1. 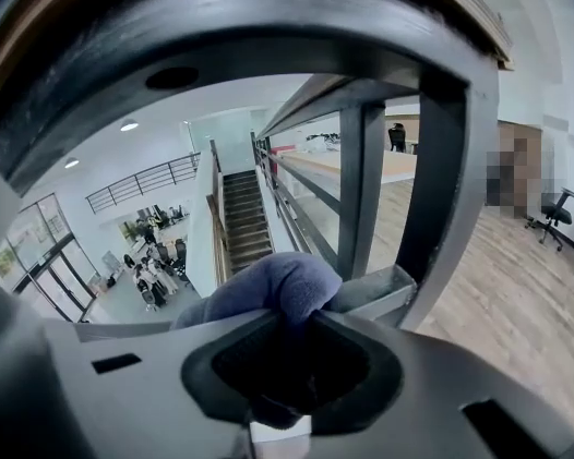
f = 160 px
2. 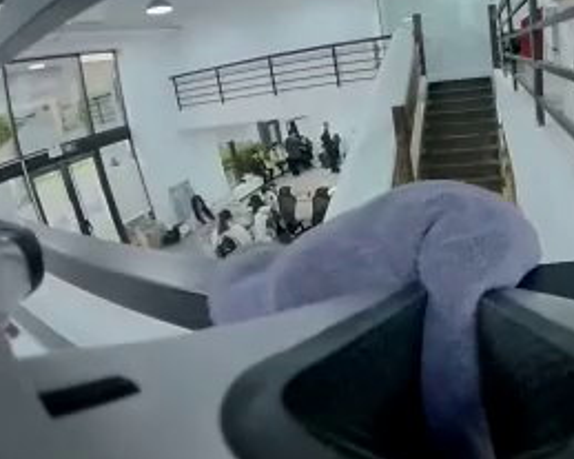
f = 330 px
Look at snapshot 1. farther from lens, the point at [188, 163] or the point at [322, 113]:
The point at [188, 163].
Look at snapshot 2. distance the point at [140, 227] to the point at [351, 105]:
5.85 metres.
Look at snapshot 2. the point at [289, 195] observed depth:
6.80 metres.
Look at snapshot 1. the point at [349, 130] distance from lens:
0.21 metres.
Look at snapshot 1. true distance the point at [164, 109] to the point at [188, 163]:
2.12 metres.
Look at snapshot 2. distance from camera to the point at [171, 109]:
9.05 metres.
